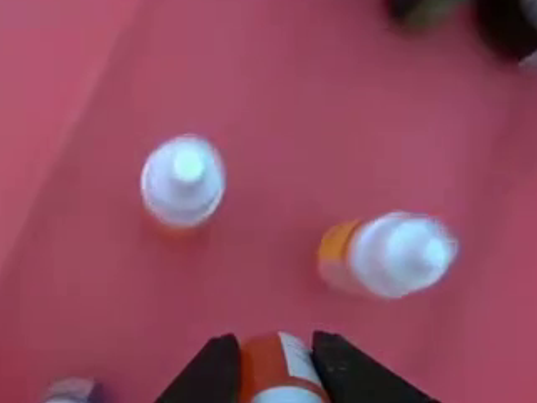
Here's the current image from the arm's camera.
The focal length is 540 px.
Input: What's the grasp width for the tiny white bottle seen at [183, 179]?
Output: about 21 mm
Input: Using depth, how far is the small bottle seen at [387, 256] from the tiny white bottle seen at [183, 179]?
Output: about 47 mm
